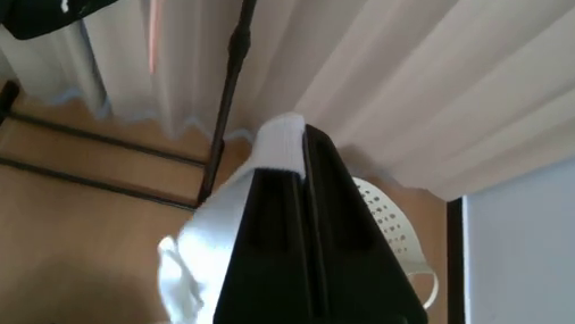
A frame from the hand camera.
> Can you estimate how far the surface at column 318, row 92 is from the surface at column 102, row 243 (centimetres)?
82.3 cm
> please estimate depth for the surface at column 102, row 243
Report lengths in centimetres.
115.0 cm
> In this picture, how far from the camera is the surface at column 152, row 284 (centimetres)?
115.0 cm
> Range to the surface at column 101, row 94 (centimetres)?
120.0 cm
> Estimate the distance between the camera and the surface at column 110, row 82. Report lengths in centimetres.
108.0 cm
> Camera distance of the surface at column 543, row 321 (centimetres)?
103.9 cm
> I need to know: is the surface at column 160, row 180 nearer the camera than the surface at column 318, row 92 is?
no
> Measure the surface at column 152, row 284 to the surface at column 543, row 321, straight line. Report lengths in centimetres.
112.7 cm
